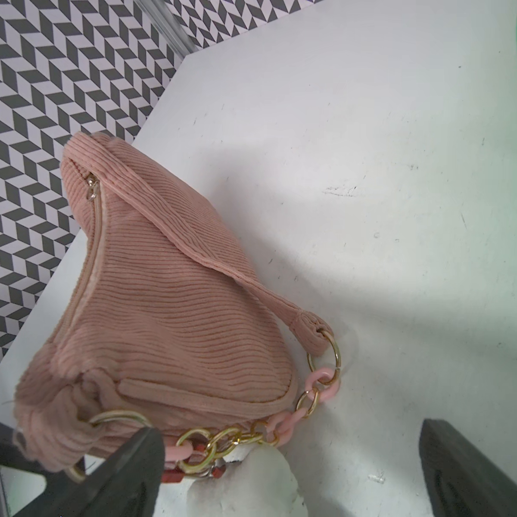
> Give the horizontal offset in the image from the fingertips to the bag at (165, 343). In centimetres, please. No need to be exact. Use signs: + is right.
-5
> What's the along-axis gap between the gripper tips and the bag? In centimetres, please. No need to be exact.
5
